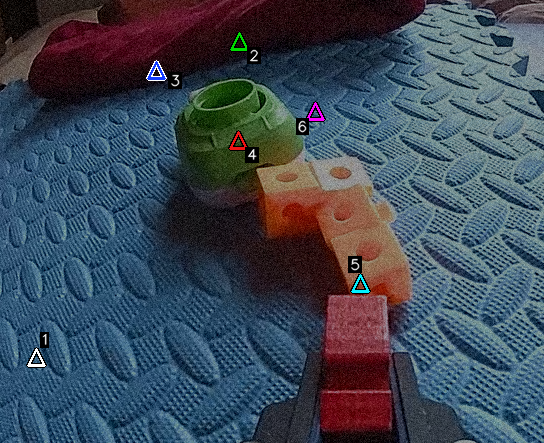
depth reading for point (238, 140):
16.8 cm.
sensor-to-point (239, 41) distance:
29.2 cm.
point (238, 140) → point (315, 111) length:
8.4 cm.
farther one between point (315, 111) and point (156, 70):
Point (156, 70).
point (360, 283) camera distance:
12.7 cm.
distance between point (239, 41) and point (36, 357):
23.5 cm.
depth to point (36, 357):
15.8 cm.
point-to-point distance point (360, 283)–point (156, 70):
24.7 cm.
